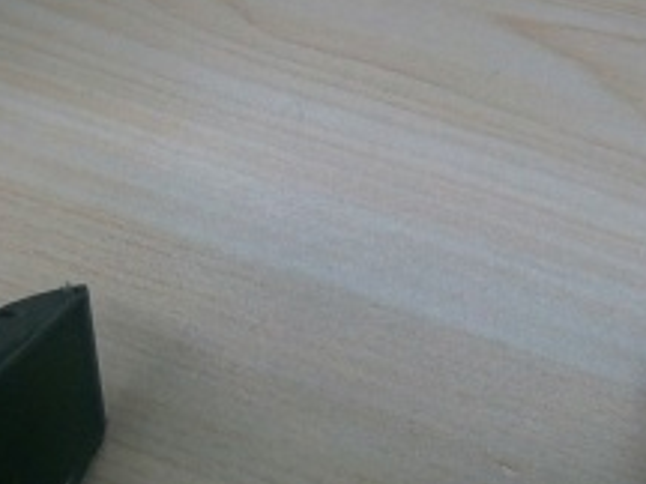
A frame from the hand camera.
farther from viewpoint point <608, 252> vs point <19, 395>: point <608, 252>
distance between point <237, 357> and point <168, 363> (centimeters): 1.1
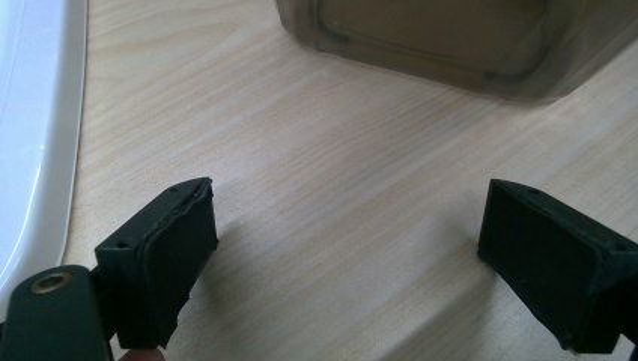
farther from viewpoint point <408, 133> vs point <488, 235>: point <408, 133>
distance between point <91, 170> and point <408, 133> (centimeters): 11.8
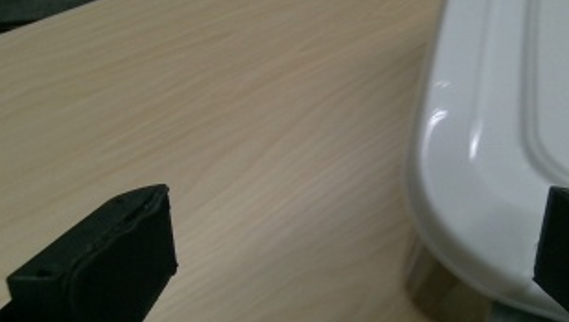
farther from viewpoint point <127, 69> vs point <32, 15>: point <32, 15>
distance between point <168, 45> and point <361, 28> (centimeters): 17.2
